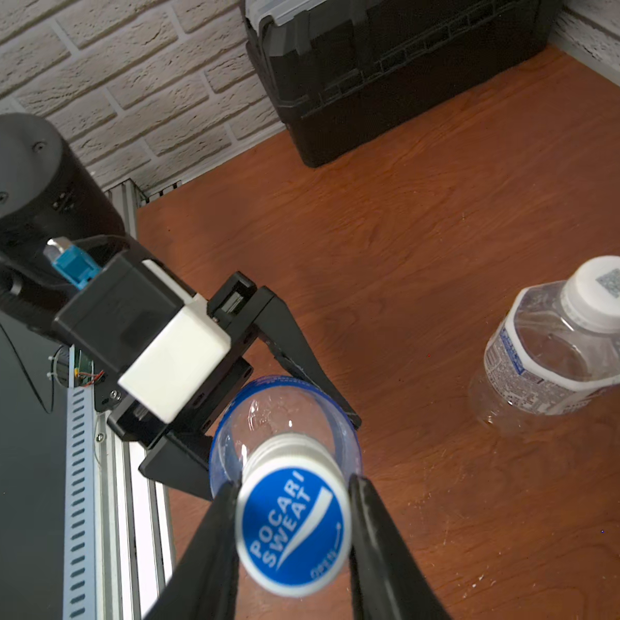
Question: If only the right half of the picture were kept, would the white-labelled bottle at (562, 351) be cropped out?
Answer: No.

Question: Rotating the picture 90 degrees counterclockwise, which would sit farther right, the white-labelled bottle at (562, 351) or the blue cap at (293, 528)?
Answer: The blue cap.

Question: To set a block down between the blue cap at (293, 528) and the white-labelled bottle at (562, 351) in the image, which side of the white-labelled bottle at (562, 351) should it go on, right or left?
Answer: Left.

